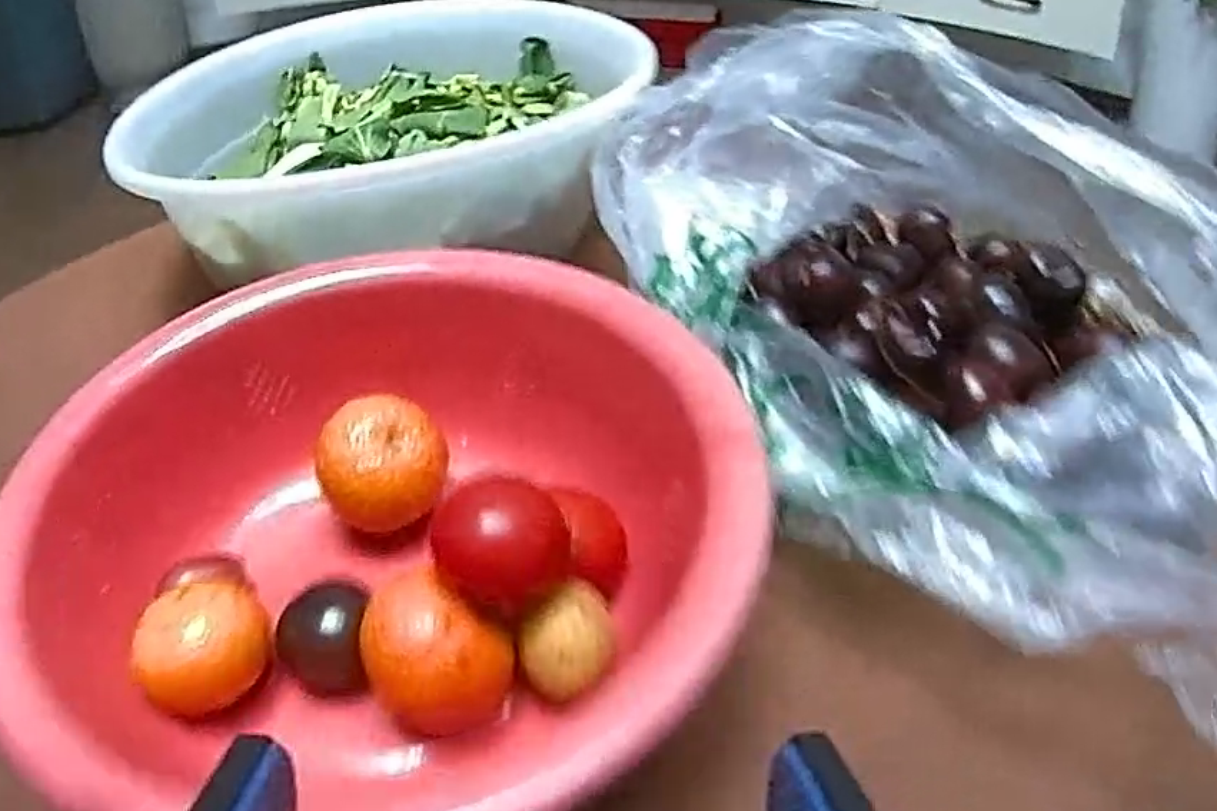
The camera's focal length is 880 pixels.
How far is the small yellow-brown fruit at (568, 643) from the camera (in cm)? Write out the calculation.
Real size ≈ 2.6 cm
Edge pixels: (525, 681), (607, 610)
Apparent size = √((607 − 525)² + (681 − 610)²) = 108 px
Distance = focal length × real size ÷ apparent size = 880 × 2.6 ÷ 108 = 21.2 cm
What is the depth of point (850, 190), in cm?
26.6
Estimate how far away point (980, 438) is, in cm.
20.2
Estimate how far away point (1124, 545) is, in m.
0.18
